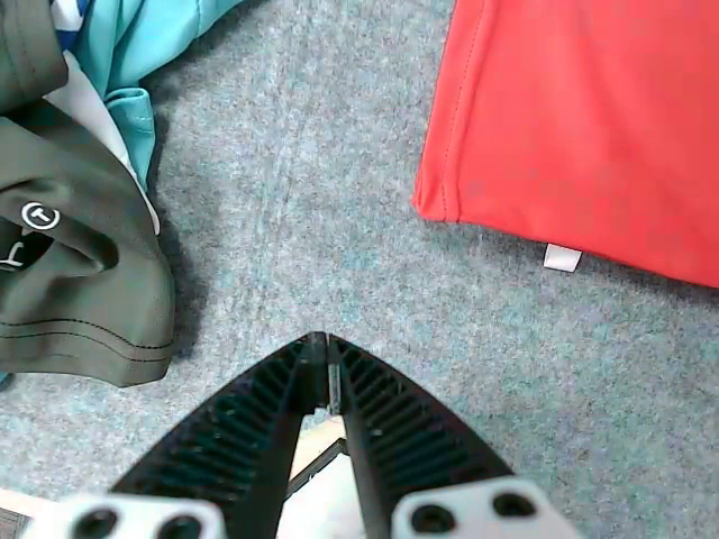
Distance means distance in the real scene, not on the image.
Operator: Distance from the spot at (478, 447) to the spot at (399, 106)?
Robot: 17.6 cm
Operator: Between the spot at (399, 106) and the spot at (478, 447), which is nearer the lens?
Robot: The spot at (478, 447)
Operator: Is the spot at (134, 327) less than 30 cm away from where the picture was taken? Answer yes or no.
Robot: Yes
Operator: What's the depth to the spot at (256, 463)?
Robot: 8.7 cm
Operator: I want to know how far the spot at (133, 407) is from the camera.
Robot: 26.2 cm
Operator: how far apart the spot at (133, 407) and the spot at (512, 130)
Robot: 22.8 cm
